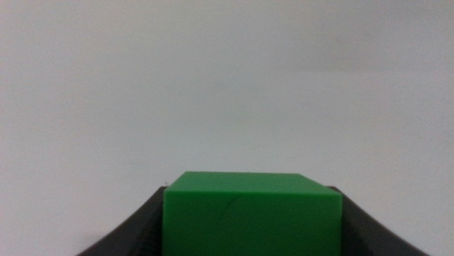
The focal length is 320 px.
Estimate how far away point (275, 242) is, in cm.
9.7
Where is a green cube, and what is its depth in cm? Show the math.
Position in the image: (238, 213)
Edges: (163, 213), (340, 213)
Apparent size = 340 - 163 = 177 px
Real size ≈ 5.3 cm
Distance = focal length × real size / apparent size = 320 × 5.3 / 177 = 9.6 cm
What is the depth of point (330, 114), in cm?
30.3
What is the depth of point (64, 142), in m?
0.283
